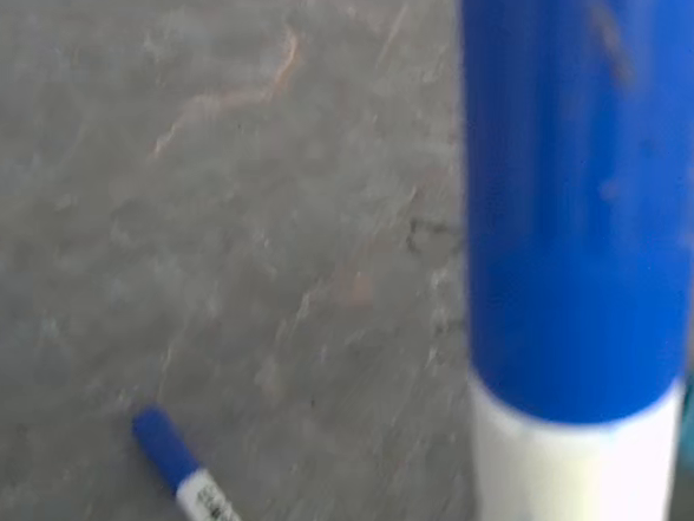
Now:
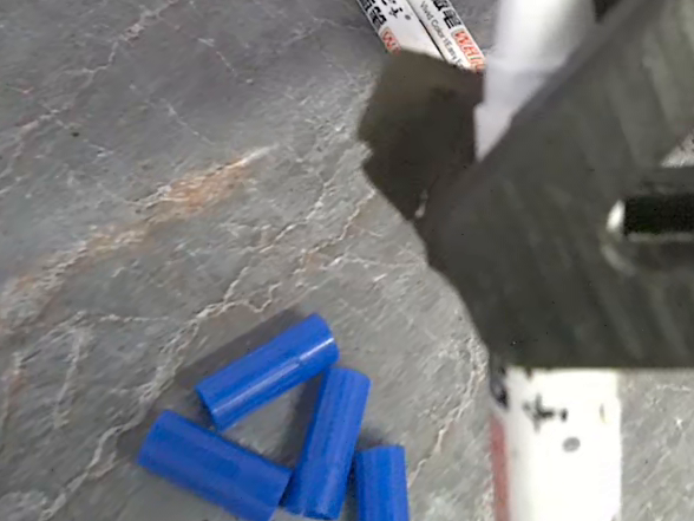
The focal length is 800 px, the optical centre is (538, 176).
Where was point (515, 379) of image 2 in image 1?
moved
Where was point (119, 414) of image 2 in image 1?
out of view
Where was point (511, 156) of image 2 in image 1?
moved
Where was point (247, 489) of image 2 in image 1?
out of view
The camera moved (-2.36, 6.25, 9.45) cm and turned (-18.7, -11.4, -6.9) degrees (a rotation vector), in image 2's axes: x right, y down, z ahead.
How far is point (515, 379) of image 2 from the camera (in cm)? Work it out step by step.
Match in image 1: it moved, so can't triangulate
Estimated depth ≈ 8.1 cm
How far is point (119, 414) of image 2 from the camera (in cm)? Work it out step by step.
Match in image 1: out of view, so can't triangulate
Estimated depth ≈ 19.5 cm
